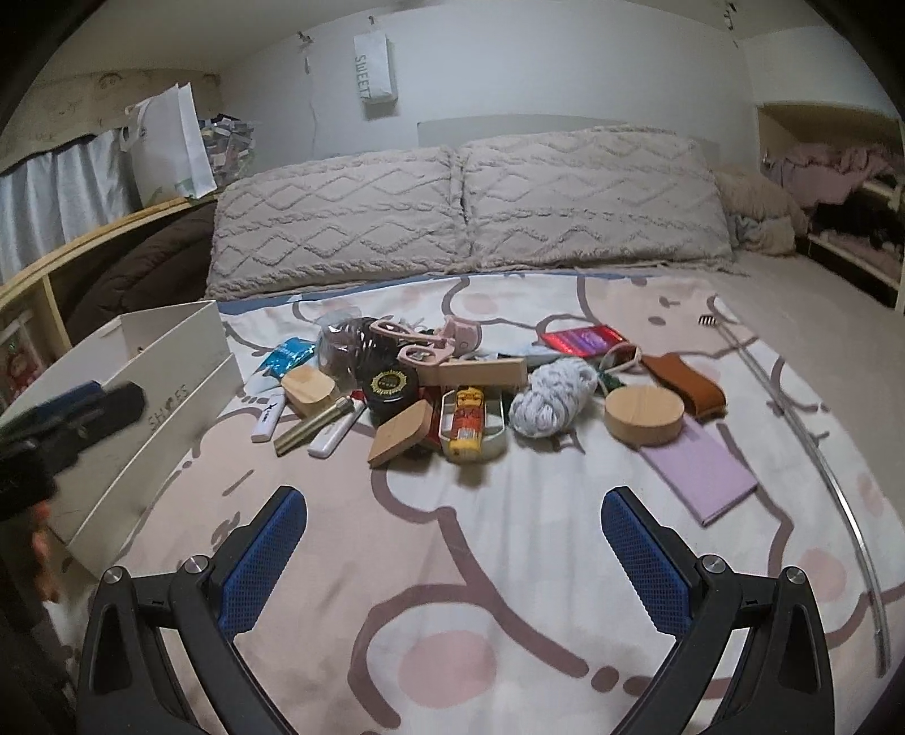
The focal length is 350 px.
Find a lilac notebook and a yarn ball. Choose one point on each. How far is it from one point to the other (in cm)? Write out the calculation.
Lilac notebook: at (699, 466), depth ≈ 20.1 cm
Yarn ball: at (551, 396), depth ≈ 24.4 cm
Difference in the image plane ≈ 11.7 cm
Depth difference = 24.4 - 20.1 = 4.3 cm
Distance = sqrt(difference in the image plane^2 + depth difference^2) = sqrt(11.7^2 + 4.3^2) = 12.5 cm
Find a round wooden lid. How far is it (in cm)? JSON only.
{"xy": [643, 414], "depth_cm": 23.4}
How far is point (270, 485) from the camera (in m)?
0.240
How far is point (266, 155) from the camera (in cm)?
102.6
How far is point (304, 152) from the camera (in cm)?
102.5
